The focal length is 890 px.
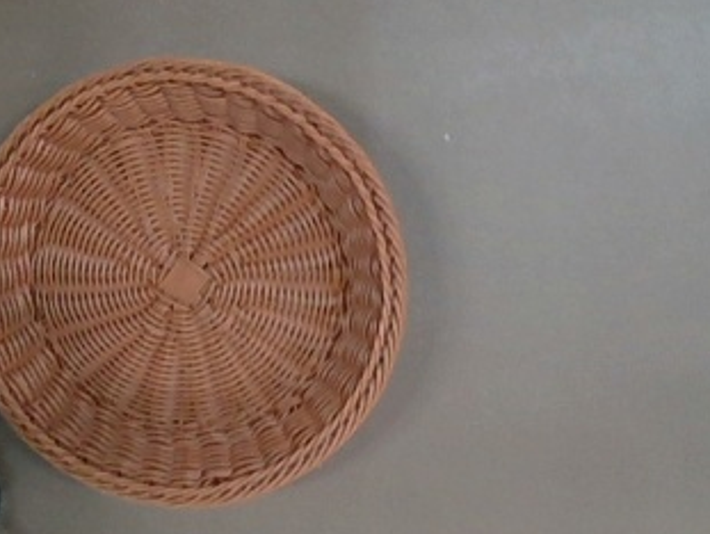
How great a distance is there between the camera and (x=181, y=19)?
1.944 feet

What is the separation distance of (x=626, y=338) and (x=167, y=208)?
32.9 centimetres

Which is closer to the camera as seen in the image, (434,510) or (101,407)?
(101,407)

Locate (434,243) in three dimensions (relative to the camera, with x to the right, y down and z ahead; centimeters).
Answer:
(5.3, -1.6, 62.1)

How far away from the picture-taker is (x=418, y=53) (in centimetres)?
60.3

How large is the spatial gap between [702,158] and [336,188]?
0.247 meters

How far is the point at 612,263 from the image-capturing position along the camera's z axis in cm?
62.8

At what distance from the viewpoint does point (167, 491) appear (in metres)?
0.579

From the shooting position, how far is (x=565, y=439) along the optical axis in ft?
2.114

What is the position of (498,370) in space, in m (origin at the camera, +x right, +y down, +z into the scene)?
(0.099, 0.073, 0.635)

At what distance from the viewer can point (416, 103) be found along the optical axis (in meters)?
0.607

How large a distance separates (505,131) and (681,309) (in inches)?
6.81

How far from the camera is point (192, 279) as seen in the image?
1.969 ft

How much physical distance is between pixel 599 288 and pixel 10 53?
0.436 m

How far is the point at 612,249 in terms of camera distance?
24.69 inches

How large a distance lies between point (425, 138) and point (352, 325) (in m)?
0.136

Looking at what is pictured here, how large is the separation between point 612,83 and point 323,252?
222 mm

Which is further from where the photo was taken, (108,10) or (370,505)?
(370,505)

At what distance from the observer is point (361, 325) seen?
0.589 m

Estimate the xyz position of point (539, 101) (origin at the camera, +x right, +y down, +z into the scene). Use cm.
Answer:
(12.2, -11.0, 61.1)

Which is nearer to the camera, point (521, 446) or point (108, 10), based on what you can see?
point (108, 10)
